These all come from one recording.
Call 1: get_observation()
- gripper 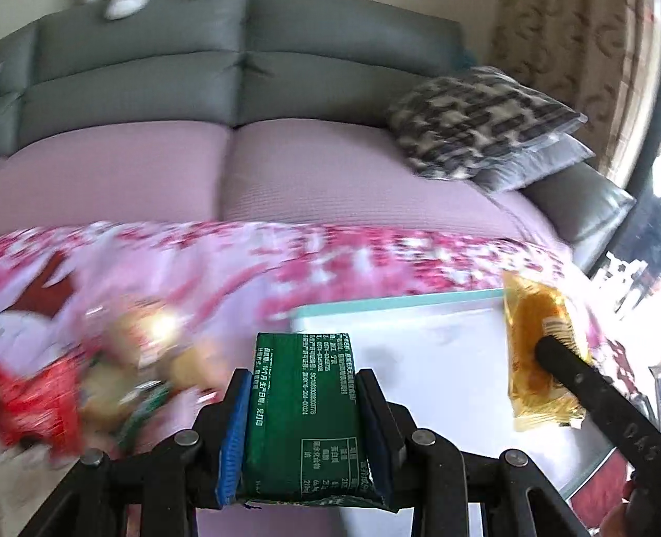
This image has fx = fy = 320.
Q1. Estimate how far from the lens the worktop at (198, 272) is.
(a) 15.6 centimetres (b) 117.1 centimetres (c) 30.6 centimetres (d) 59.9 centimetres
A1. (c) 30.6 centimetres

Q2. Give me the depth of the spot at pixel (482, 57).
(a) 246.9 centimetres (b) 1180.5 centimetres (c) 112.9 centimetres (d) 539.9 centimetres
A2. (c) 112.9 centimetres

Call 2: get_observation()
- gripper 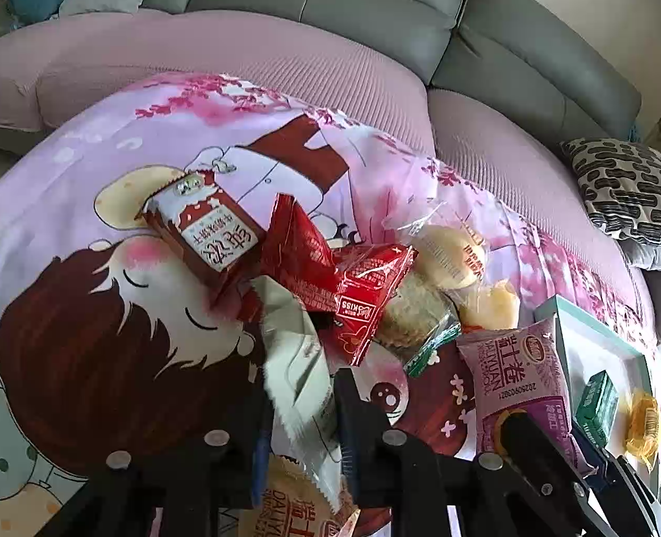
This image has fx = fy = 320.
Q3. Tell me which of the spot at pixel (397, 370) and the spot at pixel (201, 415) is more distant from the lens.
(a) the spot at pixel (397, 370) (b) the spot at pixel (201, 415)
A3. (a) the spot at pixel (397, 370)

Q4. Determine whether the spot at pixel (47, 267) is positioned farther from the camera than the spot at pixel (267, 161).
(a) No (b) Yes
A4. (a) No

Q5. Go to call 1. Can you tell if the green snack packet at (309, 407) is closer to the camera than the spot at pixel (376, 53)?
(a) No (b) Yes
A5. (b) Yes

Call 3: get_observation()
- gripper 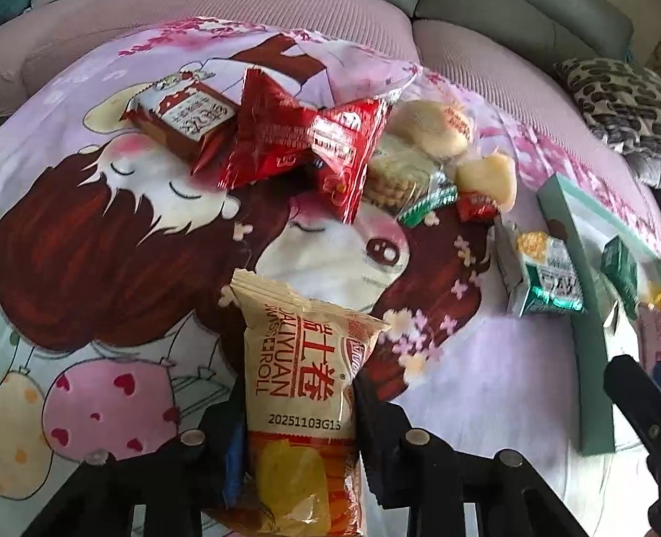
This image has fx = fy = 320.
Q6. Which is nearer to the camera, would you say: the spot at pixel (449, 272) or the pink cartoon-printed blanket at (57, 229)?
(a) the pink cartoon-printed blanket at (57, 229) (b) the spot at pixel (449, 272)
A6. (a) the pink cartoon-printed blanket at (57, 229)

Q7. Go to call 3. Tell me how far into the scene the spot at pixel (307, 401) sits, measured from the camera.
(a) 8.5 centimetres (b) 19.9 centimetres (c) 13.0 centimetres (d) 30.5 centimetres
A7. (a) 8.5 centimetres

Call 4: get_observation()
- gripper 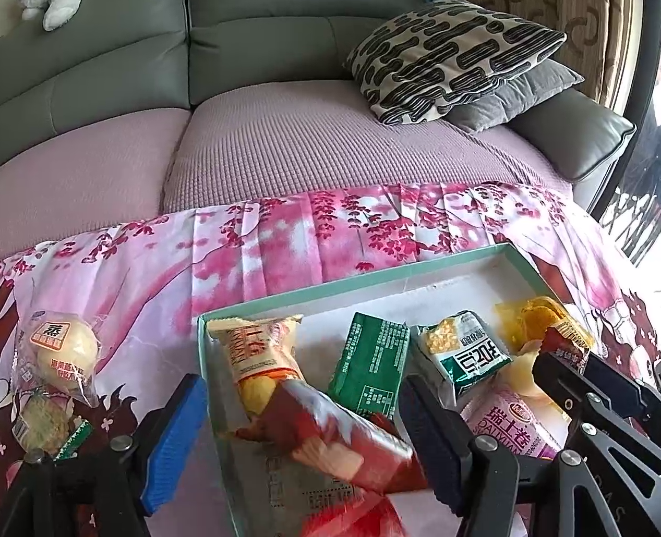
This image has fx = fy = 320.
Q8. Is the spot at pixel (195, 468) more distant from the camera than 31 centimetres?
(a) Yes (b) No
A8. (b) No

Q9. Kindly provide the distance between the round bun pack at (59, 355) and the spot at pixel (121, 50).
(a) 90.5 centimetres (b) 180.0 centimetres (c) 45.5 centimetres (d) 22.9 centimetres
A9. (a) 90.5 centimetres

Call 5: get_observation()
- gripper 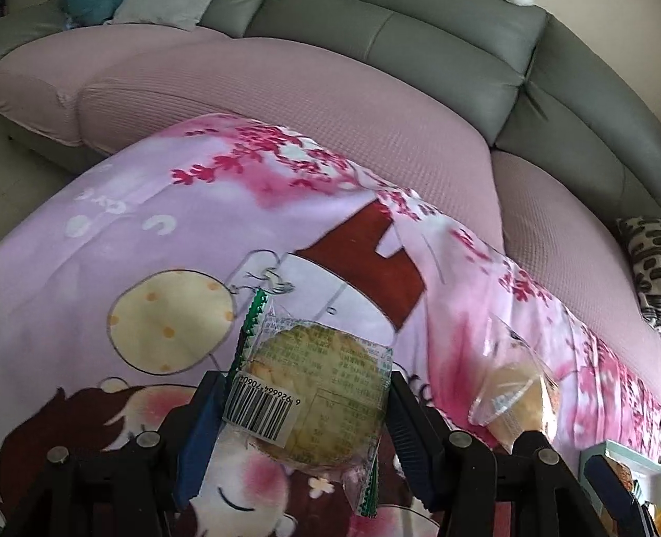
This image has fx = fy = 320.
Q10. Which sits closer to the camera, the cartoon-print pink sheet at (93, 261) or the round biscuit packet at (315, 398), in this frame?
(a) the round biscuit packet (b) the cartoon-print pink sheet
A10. (a) the round biscuit packet

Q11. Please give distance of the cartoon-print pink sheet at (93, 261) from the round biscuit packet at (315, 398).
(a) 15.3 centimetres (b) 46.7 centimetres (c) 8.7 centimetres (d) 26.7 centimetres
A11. (a) 15.3 centimetres

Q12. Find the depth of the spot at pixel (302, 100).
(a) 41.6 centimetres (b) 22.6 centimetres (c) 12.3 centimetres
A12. (a) 41.6 centimetres

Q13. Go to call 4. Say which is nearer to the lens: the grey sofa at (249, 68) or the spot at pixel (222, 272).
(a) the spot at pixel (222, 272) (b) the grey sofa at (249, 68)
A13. (a) the spot at pixel (222, 272)

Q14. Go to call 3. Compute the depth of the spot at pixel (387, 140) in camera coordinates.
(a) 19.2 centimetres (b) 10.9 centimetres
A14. (a) 19.2 centimetres

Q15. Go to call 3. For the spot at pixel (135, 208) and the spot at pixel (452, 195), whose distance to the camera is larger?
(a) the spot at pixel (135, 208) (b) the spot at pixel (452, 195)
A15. (b) the spot at pixel (452, 195)

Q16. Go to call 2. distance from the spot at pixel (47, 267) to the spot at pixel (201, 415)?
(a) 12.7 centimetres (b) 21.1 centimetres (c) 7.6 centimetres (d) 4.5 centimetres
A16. (a) 12.7 centimetres

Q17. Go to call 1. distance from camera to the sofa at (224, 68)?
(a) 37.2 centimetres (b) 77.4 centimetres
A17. (b) 77.4 centimetres

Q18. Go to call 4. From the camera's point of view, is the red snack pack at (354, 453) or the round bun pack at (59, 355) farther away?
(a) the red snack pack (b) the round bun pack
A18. (b) the round bun pack

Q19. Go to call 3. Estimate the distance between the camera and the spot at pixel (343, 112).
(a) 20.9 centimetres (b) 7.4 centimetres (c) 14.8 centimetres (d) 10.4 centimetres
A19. (c) 14.8 centimetres

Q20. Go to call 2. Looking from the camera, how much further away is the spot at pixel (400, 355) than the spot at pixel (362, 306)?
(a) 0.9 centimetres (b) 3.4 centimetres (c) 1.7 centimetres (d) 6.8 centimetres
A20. (b) 3.4 centimetres

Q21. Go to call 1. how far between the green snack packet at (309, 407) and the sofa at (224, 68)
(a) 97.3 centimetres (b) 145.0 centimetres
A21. (a) 97.3 centimetres

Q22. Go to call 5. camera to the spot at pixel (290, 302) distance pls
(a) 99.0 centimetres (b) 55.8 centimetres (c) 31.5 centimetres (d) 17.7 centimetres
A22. (d) 17.7 centimetres

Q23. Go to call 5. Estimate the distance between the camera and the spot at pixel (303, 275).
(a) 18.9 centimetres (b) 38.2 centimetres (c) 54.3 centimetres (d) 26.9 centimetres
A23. (a) 18.9 centimetres

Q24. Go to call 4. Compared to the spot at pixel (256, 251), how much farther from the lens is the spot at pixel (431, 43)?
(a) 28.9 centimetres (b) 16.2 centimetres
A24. (b) 16.2 centimetres

